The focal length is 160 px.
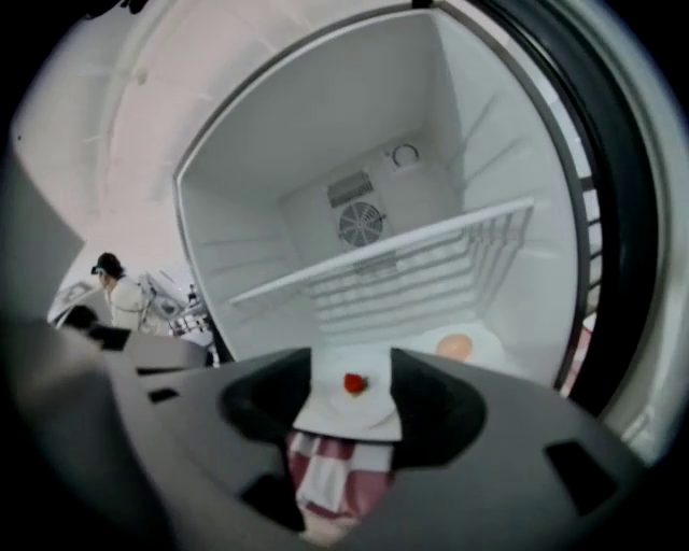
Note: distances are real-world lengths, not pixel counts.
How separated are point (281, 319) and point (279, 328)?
0.018 metres

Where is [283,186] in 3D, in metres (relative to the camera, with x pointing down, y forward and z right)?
(-0.171, 0.294, -0.130)

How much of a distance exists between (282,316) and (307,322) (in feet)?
0.228

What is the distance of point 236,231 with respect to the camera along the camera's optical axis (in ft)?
0.761

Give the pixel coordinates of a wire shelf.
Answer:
[409, 253]

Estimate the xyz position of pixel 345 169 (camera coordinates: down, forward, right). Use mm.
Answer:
(-196, 282, -5)

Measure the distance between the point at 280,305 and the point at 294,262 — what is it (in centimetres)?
10.5

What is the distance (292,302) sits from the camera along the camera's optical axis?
12.32 inches

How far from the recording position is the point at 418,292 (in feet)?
0.958

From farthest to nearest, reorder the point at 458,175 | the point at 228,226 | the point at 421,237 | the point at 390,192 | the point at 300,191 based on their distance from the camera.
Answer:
the point at 300,191 → the point at 390,192 → the point at 228,226 → the point at 458,175 → the point at 421,237

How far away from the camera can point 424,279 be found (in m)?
0.283

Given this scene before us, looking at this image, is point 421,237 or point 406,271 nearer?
point 421,237

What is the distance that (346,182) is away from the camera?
28.8cm

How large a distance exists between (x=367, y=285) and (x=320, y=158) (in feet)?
0.824

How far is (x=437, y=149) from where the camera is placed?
0.204 meters

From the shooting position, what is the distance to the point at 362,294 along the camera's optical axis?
327 millimetres

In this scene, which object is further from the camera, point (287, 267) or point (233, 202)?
point (287, 267)

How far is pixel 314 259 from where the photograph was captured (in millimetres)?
344
